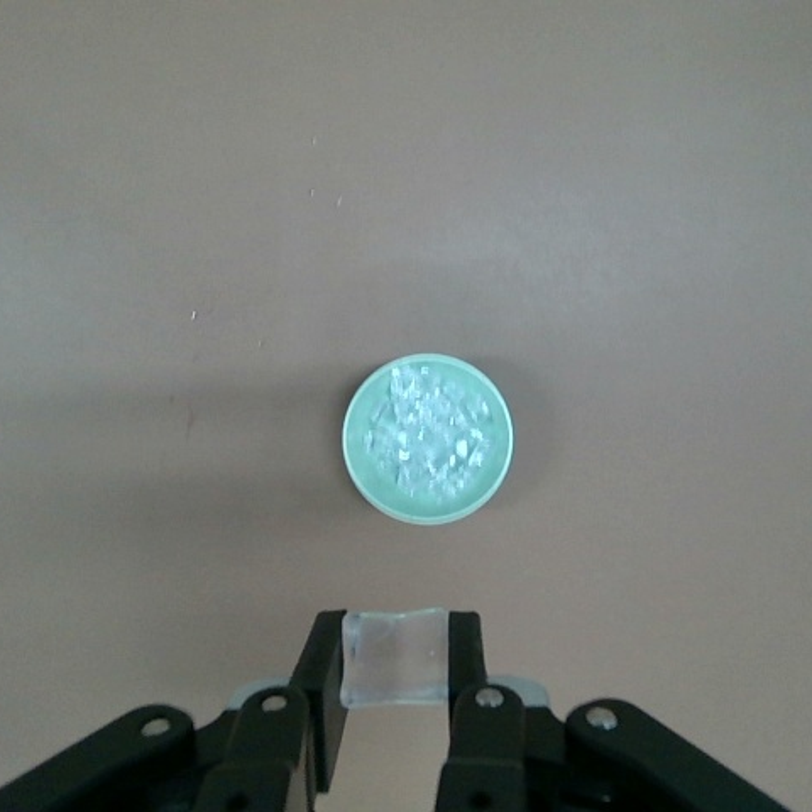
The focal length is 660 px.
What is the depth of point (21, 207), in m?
0.538
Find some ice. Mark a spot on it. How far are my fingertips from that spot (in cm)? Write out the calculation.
Where the fingertips would meet: at (397, 647), depth ≈ 16.4 cm
Ice: at (428, 432), depth ≈ 54.0 cm
Forward = object depth − fingertip depth = 54.0 − 16.4 = 37.6 cm
Right of the fingertips ≈ 0.1 cm
Down from the fingertips ≈ -4.0 cm
Distance = √(forward² + right² + down²) = √(37.6² + 0.1² + (-4.0)²) = 37.8 cm
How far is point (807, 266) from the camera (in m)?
0.547
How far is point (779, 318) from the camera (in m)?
0.552
